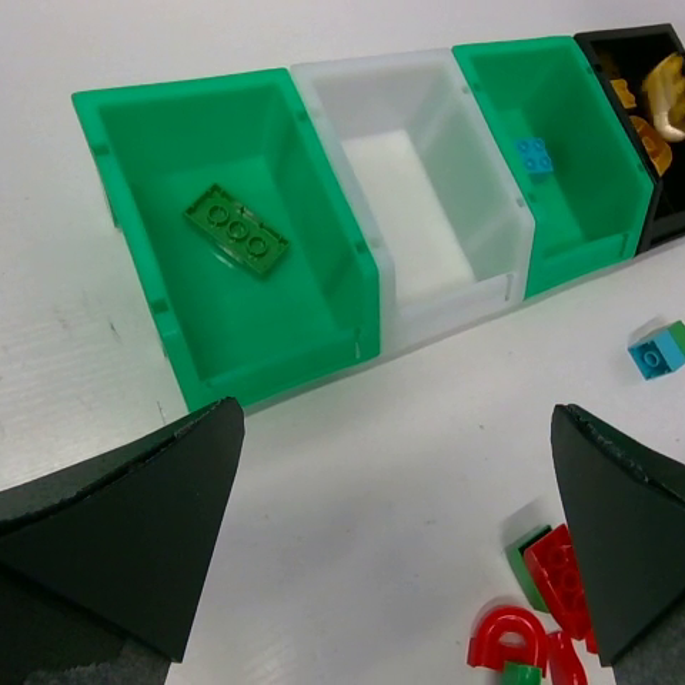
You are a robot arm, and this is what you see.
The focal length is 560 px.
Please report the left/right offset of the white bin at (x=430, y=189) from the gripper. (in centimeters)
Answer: right by 1.2 cm
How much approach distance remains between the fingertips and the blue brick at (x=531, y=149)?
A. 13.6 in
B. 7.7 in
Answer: A. 13.6 in
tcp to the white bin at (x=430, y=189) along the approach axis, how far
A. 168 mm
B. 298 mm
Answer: B. 298 mm
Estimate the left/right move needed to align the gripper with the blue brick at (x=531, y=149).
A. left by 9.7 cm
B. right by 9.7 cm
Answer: B. right by 9.7 cm
